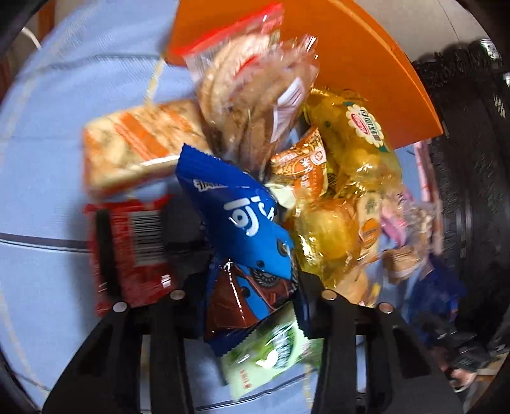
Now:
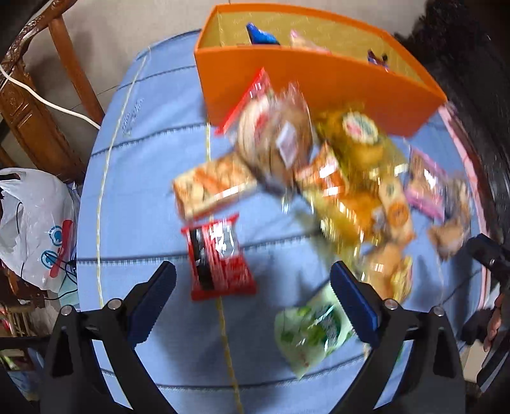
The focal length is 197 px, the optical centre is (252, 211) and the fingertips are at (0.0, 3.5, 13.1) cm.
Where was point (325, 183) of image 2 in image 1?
[300, 179]
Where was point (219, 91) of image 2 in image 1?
[201, 15]
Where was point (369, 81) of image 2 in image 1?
[384, 77]
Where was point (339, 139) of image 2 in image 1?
[333, 130]
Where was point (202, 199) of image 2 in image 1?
[121, 163]
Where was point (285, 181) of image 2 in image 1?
[256, 161]
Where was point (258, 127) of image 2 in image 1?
[247, 67]
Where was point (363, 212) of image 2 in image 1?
[348, 227]
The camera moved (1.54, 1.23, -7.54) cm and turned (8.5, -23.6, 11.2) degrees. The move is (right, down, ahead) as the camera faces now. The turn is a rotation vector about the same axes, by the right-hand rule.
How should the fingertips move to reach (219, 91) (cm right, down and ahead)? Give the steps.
Same point in image 1: (201, 15)
Lens distortion: too large to triangulate
Depth ~ 20.8 cm
Right of the camera ~ -4.1 cm
Down from the camera ~ -14.9 cm
From the fingertips = (right, down, depth) - fingertips = (-4.1, -14.9, 20.8) - (0.0, 3.5, 13.1) = (-4.1, -18.4, 7.7) cm
Is that point where the fingertips would close? no
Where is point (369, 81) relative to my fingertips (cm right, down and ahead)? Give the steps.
Same point in image 1: (384, 77)
Lens distortion: large, but it has little effect on this depth
With the camera's turn undone = (384, 77) rotated by (-8.5, 23.6, -11.2) degrees = (482, 32)
Parallax in x = 482 - 369 = 113 px
Pixels from centre = 482 - 252 = 230 px
Depth = (focal length * move right - pixels from centre * move ahead) / parallax = (197 * 1.54 - 230 * (-7.54)) / 113 = (303.38 - (-1734.2)) / 113 = 2037.58 / 113 = 18.0 cm
Right of the camera ~ 15.2 cm
Down from the camera ~ -17.0 cm
From the fingertips = (right, down, depth) - fingertips = (15.2, -17.0, 18.0) - (0.0, 3.5, 13.1) = (15.2, -20.5, 4.9) cm
Is that point where the fingertips would close? no
